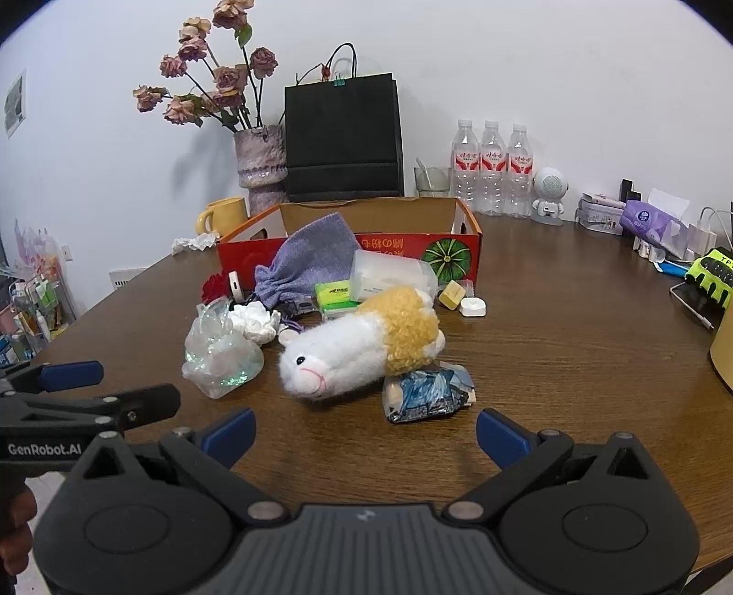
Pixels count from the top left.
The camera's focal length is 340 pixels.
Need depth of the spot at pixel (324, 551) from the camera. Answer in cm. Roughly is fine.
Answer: 5 cm
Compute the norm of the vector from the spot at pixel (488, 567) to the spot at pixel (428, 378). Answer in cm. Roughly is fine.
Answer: 20 cm
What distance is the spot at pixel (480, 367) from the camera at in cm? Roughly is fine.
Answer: 28 cm
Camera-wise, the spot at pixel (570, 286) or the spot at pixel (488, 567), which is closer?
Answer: the spot at pixel (488, 567)
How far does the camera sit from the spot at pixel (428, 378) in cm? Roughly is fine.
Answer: 24 cm
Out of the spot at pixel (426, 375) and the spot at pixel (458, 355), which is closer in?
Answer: the spot at pixel (426, 375)
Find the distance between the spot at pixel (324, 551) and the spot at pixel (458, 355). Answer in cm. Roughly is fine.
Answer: 26 cm
